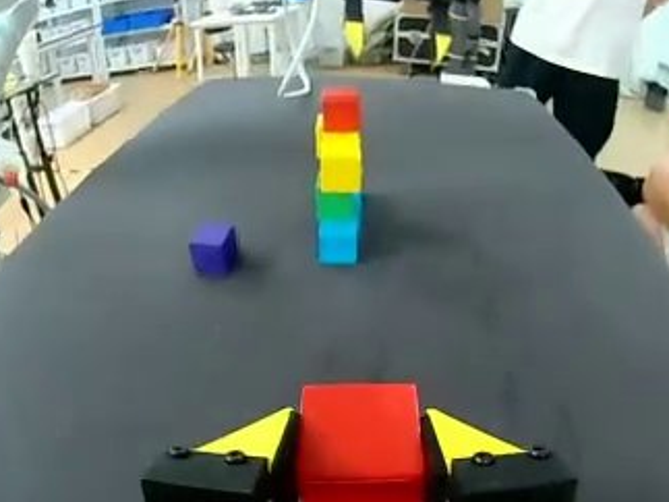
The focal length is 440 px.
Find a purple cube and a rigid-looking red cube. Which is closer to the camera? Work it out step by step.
Purple cube: pixel (212, 249), depth ≈ 32.2 cm
Rigid-looking red cube: pixel (359, 432), depth ≈ 10.0 cm
Depths: 10.0 < 32.2
Answer: rigid-looking red cube
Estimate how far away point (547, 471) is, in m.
0.070
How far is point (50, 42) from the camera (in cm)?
228.2
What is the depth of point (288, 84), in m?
0.773
